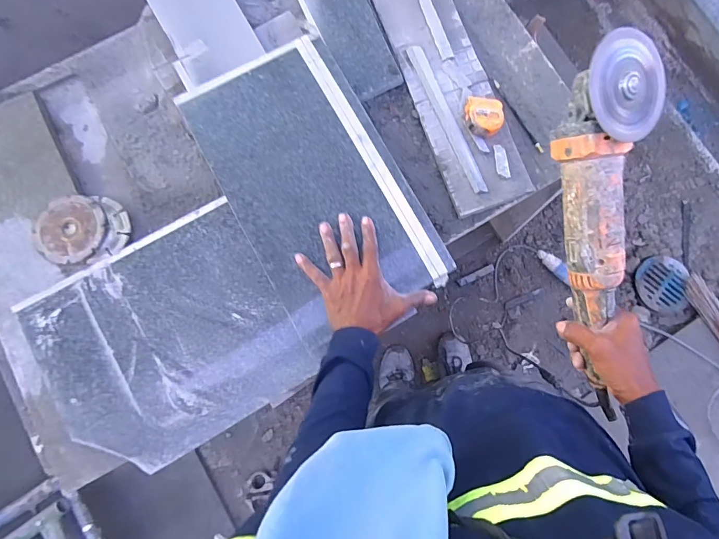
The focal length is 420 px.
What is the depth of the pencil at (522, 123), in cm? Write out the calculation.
Edge pixels: (492, 79), (542, 154)
Actual span across the line of sight ≈ 15.1 cm
Apparent span = √((542 − 492)² + (154 − 79)²) = 90 px
Distance = focal length × actual span / apparent span = 420 × 15.1 / 90 = 70.5 cm
